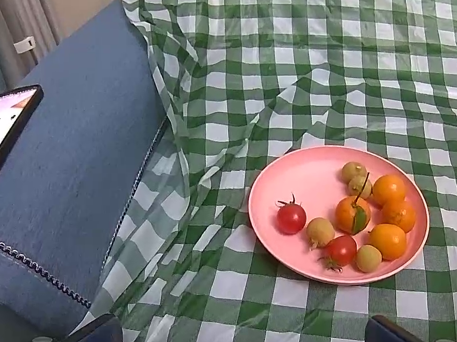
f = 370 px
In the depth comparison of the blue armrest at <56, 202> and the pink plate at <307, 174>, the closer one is the blue armrest.
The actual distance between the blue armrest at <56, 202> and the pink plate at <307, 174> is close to 29 centimetres.
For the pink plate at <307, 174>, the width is 20 centimetres.
